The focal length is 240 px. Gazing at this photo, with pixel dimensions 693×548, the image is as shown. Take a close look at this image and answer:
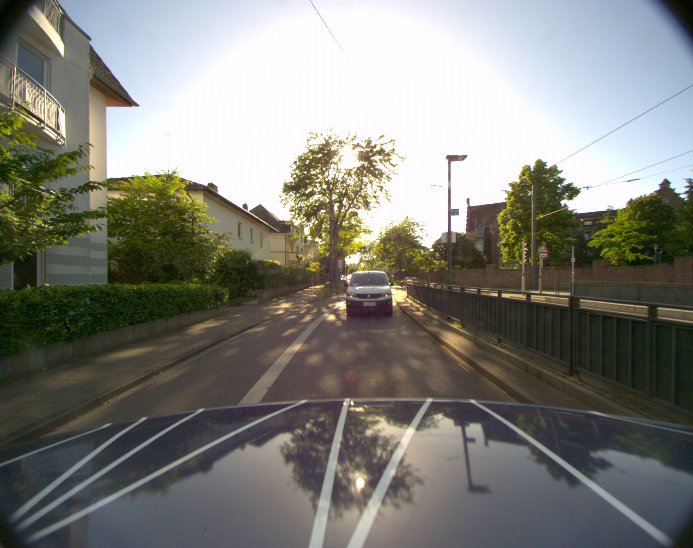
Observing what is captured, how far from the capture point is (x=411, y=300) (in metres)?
13.1

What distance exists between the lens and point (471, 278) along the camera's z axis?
30047 mm

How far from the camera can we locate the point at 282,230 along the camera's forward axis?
38.2 metres

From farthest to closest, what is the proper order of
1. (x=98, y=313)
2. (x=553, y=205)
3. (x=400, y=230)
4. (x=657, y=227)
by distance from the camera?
(x=657, y=227)
(x=400, y=230)
(x=553, y=205)
(x=98, y=313)

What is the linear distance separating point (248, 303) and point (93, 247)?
617cm

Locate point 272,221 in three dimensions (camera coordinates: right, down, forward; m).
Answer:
(-12.23, -8.80, 39.29)

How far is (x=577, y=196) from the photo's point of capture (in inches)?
1121

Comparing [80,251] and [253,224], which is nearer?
[80,251]

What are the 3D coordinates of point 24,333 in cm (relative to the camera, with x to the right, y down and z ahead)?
(-465, 81, 350)

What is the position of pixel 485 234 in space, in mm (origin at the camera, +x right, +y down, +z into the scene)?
(30355, -9335, 53496)

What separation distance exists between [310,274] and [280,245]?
12792 millimetres

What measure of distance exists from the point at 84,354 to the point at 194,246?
13.0 meters

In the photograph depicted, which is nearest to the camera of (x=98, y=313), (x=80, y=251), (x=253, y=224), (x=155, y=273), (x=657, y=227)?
(x=98, y=313)

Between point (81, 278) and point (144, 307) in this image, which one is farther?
point (81, 278)

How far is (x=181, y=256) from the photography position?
43.7ft

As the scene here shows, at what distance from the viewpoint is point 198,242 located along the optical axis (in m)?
16.0

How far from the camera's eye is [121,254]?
13451 mm

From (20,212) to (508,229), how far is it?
39.2m

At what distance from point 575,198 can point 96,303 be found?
4054 centimetres

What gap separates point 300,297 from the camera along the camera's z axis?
1754 centimetres

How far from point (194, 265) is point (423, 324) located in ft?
41.1

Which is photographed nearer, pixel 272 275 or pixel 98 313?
pixel 98 313

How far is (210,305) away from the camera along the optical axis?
8.26 m
